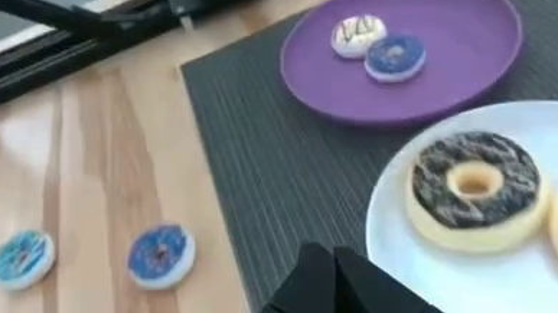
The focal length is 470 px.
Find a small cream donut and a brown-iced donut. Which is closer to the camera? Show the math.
Small cream donut: at (358, 31), depth ~ 41.9 cm
Brown-iced donut: at (476, 183), depth ~ 27.8 cm
Comparison: 27.8 < 41.9
Answer: brown-iced donut
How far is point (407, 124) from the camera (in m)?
0.341
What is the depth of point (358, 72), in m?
0.405
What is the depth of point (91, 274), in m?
0.353
